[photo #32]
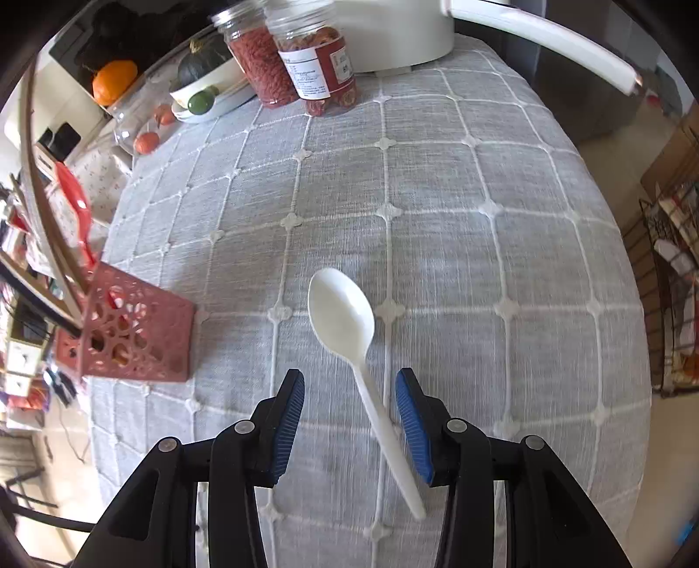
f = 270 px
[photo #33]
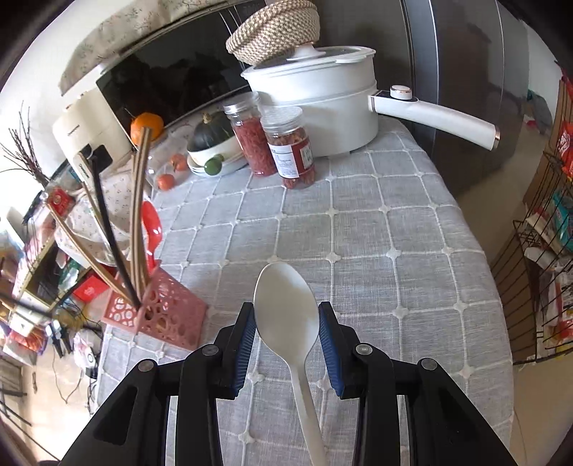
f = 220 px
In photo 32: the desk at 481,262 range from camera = 15 centimeters
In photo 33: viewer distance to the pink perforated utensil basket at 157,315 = 18 centimeters
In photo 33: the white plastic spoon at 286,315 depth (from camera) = 12 centimeters
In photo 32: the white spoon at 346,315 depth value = 15 centimeters
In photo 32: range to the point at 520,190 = 15 centimeters
